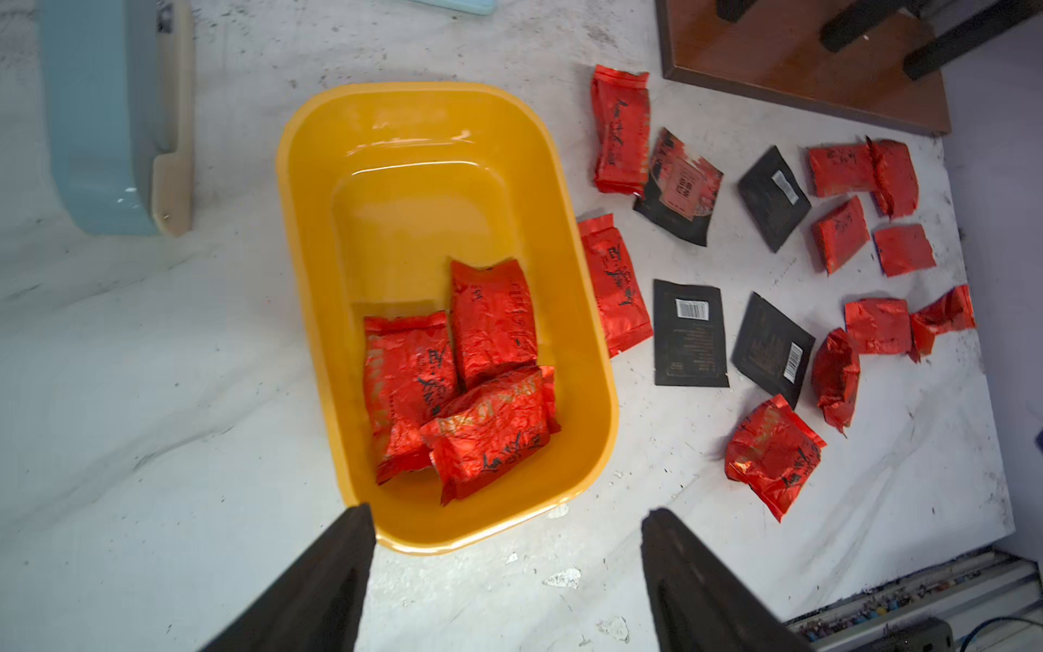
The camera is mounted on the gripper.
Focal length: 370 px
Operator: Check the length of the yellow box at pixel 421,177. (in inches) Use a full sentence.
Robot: The estimate for the length of the yellow box at pixel 421,177 is 9.5 inches.
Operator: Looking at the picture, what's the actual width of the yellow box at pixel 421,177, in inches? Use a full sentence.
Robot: The yellow box at pixel 421,177 is approximately 6.4 inches in width.
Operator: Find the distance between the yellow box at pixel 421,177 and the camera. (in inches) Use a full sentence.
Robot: The camera's distance to the yellow box at pixel 421,177 comes out to 10.7 inches.
